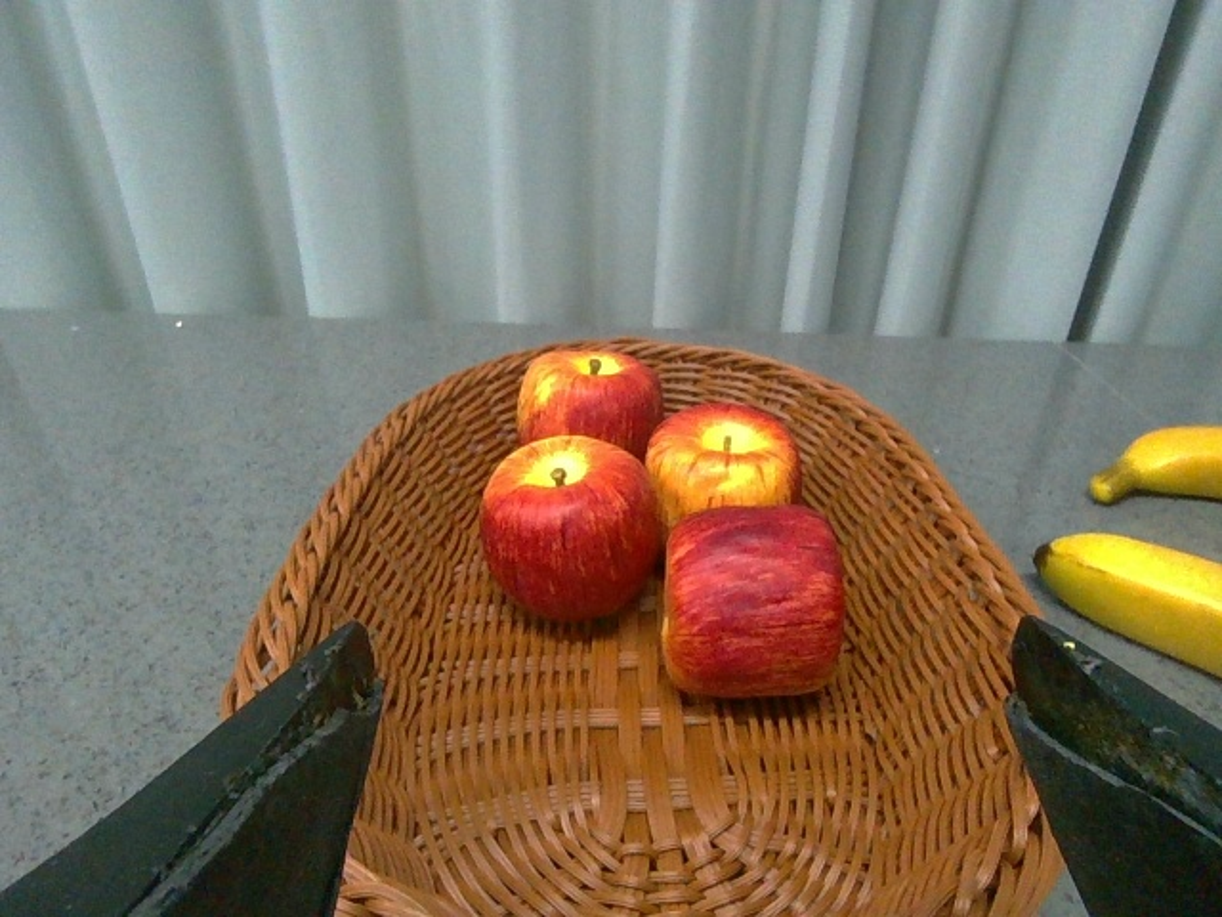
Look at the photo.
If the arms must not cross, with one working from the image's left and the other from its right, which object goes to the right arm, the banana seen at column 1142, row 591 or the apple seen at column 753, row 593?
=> the banana
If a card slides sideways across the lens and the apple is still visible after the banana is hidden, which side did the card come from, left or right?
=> right
